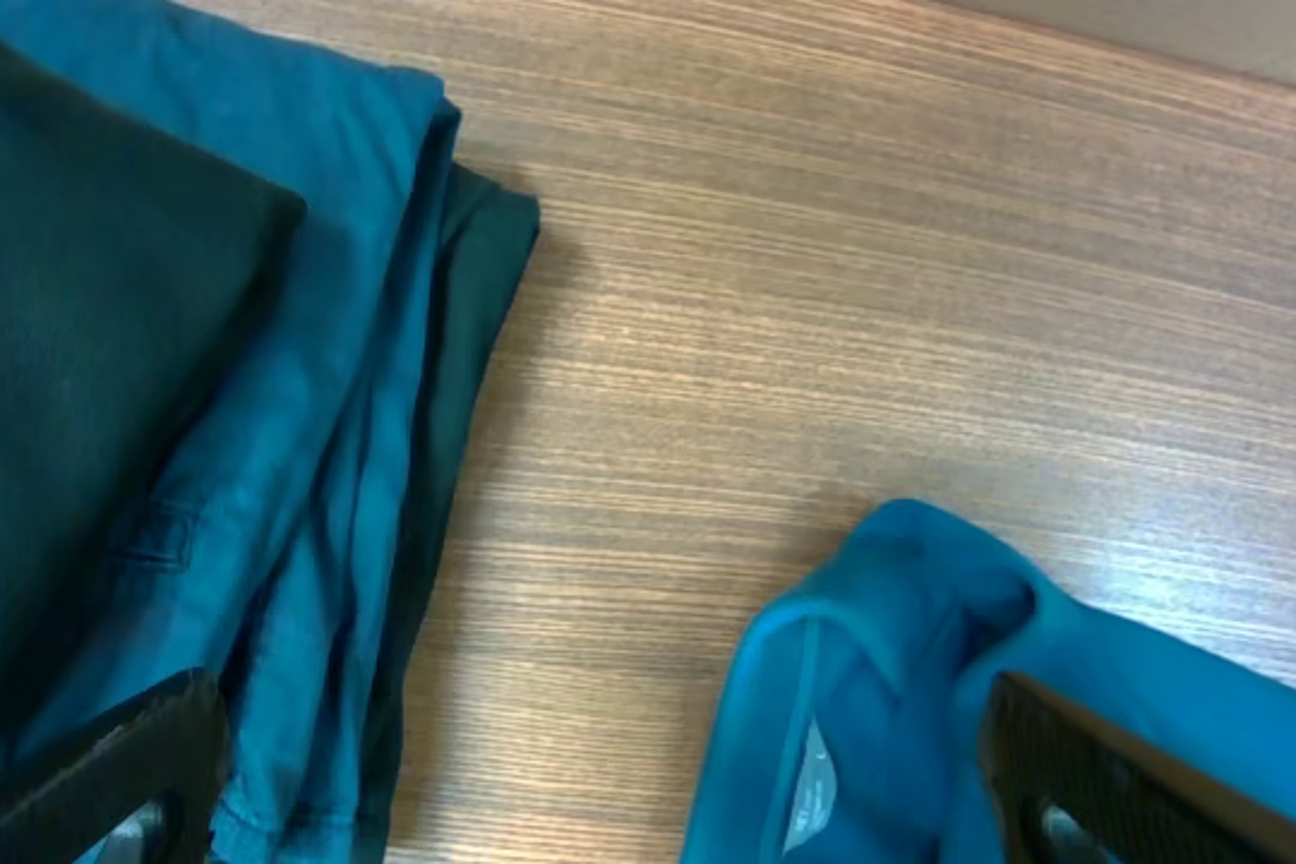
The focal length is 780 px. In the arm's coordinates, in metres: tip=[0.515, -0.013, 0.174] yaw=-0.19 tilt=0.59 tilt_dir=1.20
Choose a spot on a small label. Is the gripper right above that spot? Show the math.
Small label: at (817, 771)
Where the gripper would land: (541, 590)
Gap right in the picture ≈ 0.097 m
Gap up in the picture ≈ -0.061 m
Picture right, in the arm's axes = (cos(yaw), sin(yaw)) = (cos(-0.19), sin(-0.19)) = (0.982, -0.189)
Picture up, in the arm's axes = (-sin(yaw), cos(yaw)) = (0.189, 0.982)
Move = gap right * picture right + gap up * picture up = 0.097 * (0.982, -0.189) + (-0.061) * (0.189, 0.982) = (0.084, -0.078) m
Target = tip + move = (0.515, -0.013) + (0.084, -0.078) = (0.599, -0.091) m
Length of the move = sqrt(0.084^2 + (-0.078)^2) = 0.115 m
Lined up (within 0.02 m)? 0.115 >= 0.02, so no
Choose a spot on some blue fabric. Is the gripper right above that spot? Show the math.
Blue fabric: at (920, 637)
Where the gripper would land: (541, 590)
Gap right in the picture ≈ 0.128 m
Gap up in the picture ≈ -0.013 m
Picture right, in the arm's axes = (cos(yaw), sin(yaw)) = (cos(-0.19), sin(-0.19)) = (0.982, -0.189)
Picture up, in the arm's axes = (-sin(yaw), cos(yaw)) = (0.189, 0.982)
Move = gap right * picture right + gap up * picture up = 0.128 * (0.982, -0.189) + (-0.013) * (0.189, 0.982) = (0.123, -0.037) m
Target = tip + move = (0.515, -0.013) + (0.123, -0.037) = (0.638, -0.050) m
Length of the move = sqrt(0.123^2 + (-0.037)^2) = 0.128 m
Lined up (within 0.02 m)? 0.128 >= 0.02, so no
